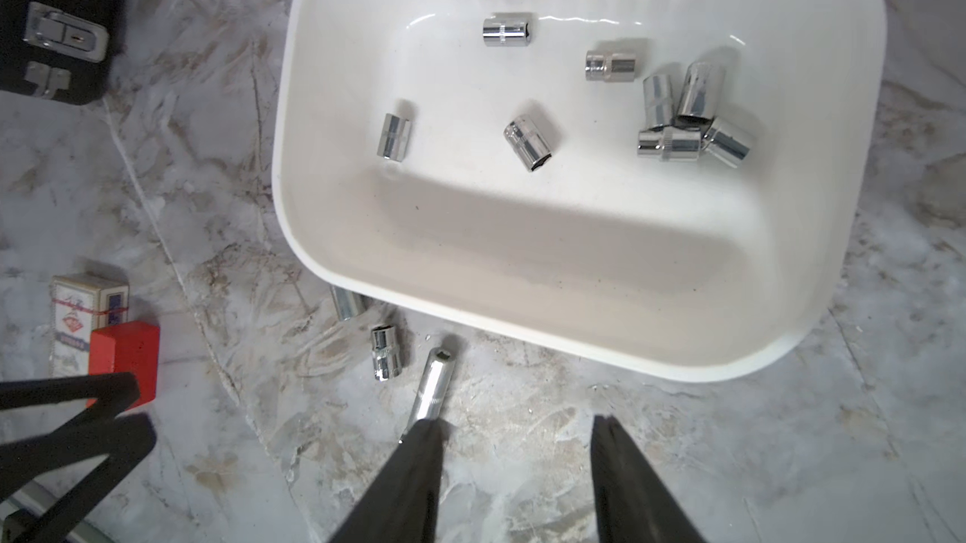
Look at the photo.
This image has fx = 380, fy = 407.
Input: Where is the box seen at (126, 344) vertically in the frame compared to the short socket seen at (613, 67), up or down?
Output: down
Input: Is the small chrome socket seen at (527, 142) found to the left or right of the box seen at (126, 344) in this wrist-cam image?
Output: right
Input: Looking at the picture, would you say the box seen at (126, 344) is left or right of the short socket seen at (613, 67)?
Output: left
